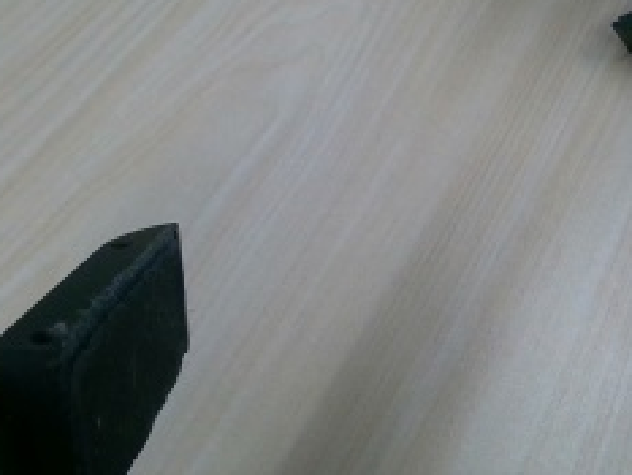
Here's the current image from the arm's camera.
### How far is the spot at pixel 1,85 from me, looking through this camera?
21.6 centimetres

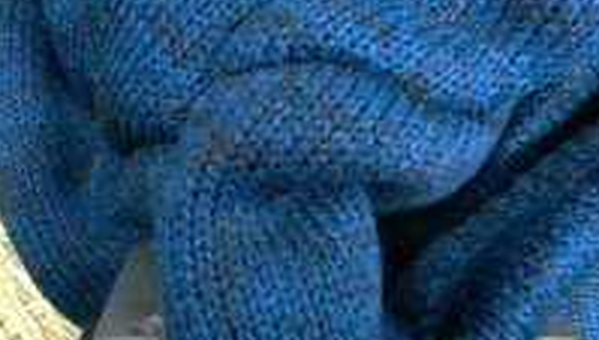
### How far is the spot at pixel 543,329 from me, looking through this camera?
7.6 centimetres

